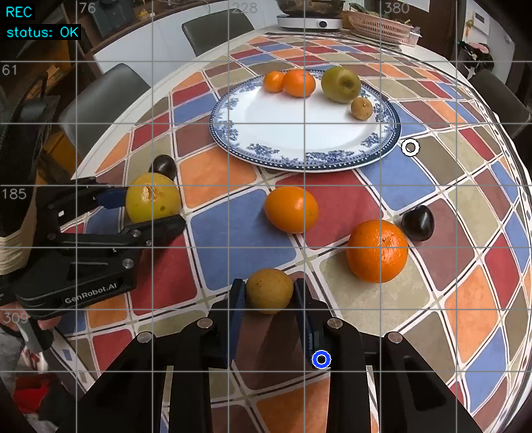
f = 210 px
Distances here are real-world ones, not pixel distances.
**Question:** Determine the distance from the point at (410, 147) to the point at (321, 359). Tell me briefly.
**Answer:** About 0.219m apart.

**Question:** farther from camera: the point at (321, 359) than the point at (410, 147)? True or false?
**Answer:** false

